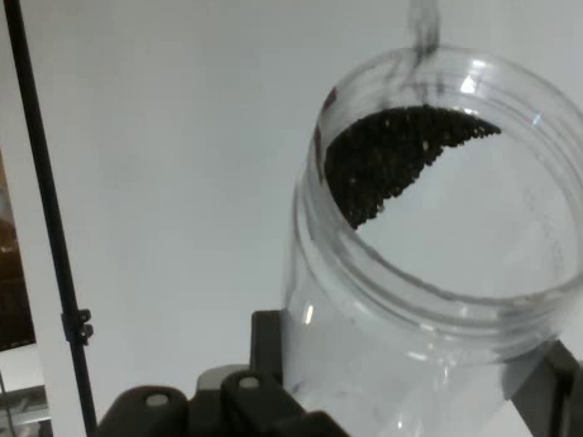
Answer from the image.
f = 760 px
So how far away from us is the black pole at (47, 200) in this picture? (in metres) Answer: Roughly 0.875 m
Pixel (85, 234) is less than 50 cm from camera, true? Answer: No
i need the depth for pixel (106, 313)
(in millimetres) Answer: Roughly 1094 mm
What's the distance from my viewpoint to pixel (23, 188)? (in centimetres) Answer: Roughly 105.7 cm
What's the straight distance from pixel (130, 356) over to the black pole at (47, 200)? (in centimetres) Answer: Roughly 32.1 cm
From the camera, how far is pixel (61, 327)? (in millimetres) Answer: Roughly 1081 mm
